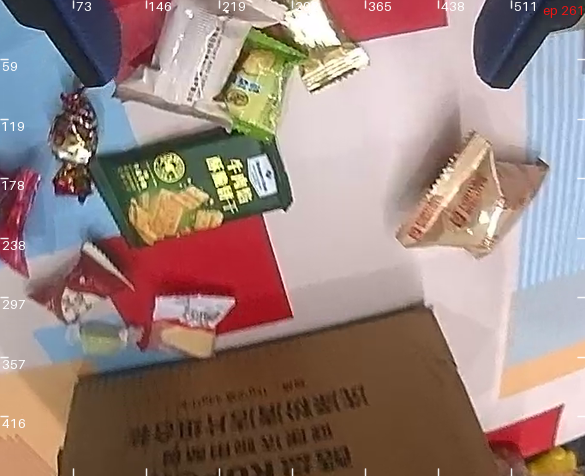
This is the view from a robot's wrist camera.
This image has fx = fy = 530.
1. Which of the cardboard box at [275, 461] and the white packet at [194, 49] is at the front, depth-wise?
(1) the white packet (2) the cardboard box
1
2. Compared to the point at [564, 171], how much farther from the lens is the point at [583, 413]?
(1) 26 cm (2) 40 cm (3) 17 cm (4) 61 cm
3
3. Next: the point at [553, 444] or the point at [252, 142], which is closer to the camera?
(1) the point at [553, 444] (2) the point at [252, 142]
2
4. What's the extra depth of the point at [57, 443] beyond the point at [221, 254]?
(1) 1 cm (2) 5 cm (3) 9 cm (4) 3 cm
3
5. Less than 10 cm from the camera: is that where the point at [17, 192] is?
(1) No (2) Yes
1
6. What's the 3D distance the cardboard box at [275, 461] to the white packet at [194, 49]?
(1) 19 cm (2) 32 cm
1
